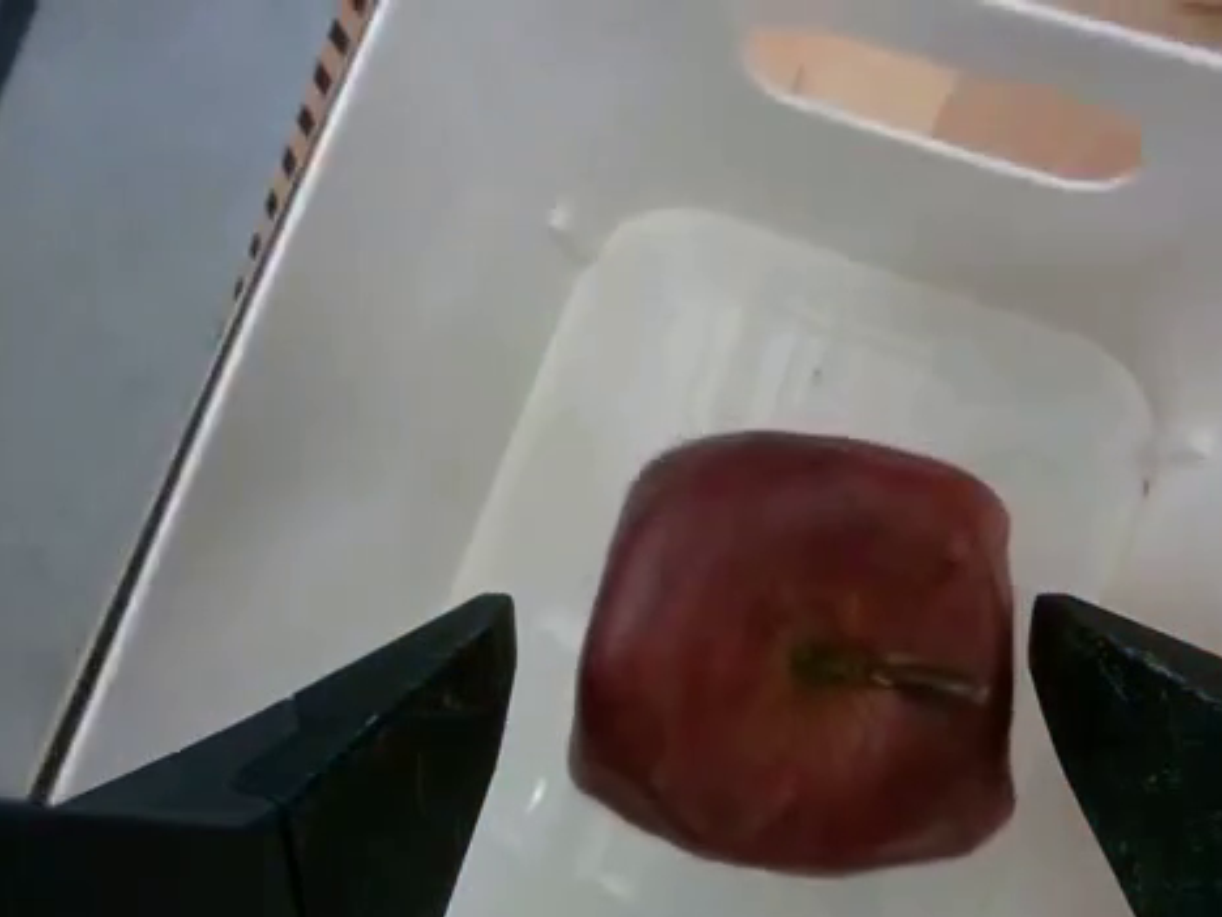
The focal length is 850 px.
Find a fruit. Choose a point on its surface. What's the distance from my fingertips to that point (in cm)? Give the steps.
Where the fingertips would meet: pixel (768, 627), depth ≈ 11.0 cm
Fruit: pixel (795, 670), depth ≈ 9.6 cm
Ahead = object depth - fingertip depth = 9.6 - 11.0 = -1.4 cm
Right of the fingertips ≈ 0.2 cm
Down from the fingertips ≈ 0.3 cm
Total distance = √(ahead² + right² + down²) = √((-1.4)² + 0.2² + 0.3²) = 1.4 cm
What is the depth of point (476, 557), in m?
0.181
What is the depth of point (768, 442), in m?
0.108
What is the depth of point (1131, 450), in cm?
16.6
